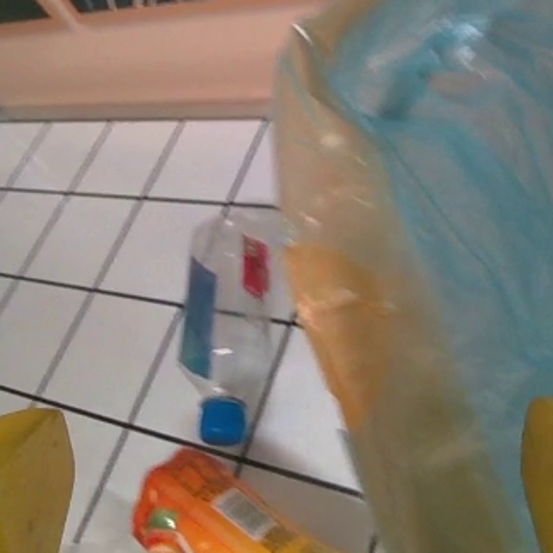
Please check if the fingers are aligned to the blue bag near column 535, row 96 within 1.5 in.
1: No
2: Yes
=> 1
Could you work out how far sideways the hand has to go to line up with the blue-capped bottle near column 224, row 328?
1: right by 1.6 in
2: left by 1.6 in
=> 2
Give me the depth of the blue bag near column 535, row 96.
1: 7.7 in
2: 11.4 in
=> 1
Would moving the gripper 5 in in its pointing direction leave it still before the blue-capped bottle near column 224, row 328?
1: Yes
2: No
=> 1
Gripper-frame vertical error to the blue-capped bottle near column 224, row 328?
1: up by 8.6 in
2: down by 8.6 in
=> 2
